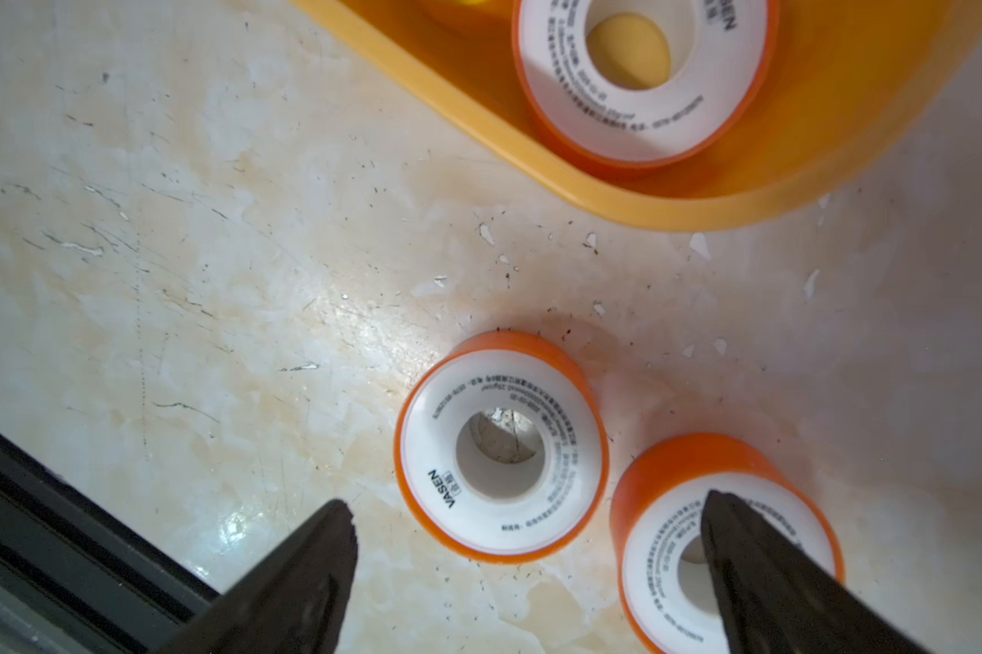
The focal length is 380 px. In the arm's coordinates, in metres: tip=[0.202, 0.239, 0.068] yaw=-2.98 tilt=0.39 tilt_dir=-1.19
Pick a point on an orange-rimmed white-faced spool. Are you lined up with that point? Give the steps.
Orange-rimmed white-faced spool: at (499, 513)
Spot straight below the gripper: (543, 454)
Gap right in the picture ≈ -0.014 m
Gap up in the picture ≈ -0.020 m
Picture right, in the arm's axes = (cos(yaw), sin(yaw)) = (cos(-2.98), sin(-2.98)) = (-0.987, -0.161)
Picture up, in the arm's axes = (-sin(yaw), cos(yaw)) = (0.161, -0.987)
Move = gap right × picture right + gap up × picture up = -0.014 × (-0.987, -0.161) + (-0.020) × (0.161, -0.987) = (0.011, 0.022) m
New position = tip + move = (0.202, 0.239) + (0.011, 0.022) = (0.213, 0.261) m
Distance to move = √(0.011² + 0.022²) = 0.025 m
Lined up (within 0.02 m)? 0.025 ≥ 0.02, so no
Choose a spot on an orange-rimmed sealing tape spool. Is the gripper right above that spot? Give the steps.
Orange-rimmed sealing tape spool: at (621, 131)
Spot straight below the gripper: (543, 454)
Gap right in the picture ≈ 0.023 m
Gap up in the picture ≈ 0.097 m
Picture right, in the arm's axes = (cos(yaw), sin(yaw)) = (cos(-2.98), sin(-2.98)) = (-0.987, -0.161)
Picture up, in the arm's axes = (-sin(yaw), cos(yaw)) = (0.161, -0.987)
Move = gap right × picture right + gap up × picture up = 0.023 × (-0.987, -0.161) + 0.097 × (0.161, -0.987) = (-0.007, -0.099) m
New position = tip + move = (0.202, 0.239) + (-0.007, -0.099) = (0.195, 0.140) m
Distance to move = √((-0.007)² + (-0.099)²) = 0.099 m
Lined up (within 0.02 m)? 0.099 ≥ 0.02, so no
